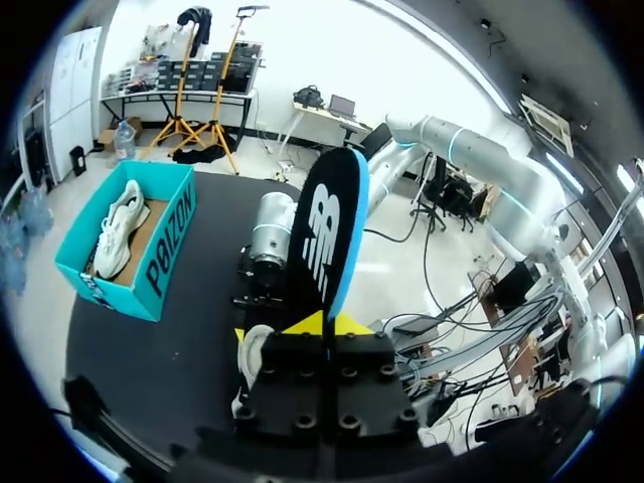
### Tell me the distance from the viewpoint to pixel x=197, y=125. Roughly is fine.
205 centimeters, roughly.

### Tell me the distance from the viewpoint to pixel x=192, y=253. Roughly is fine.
50 centimeters, roughly.

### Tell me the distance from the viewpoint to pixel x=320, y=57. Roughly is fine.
215 centimeters, roughly.

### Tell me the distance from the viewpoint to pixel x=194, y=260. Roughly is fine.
49 centimeters, roughly.

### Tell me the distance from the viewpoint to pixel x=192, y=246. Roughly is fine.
51 centimeters, roughly.

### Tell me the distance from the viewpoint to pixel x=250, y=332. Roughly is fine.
35 centimeters, roughly.

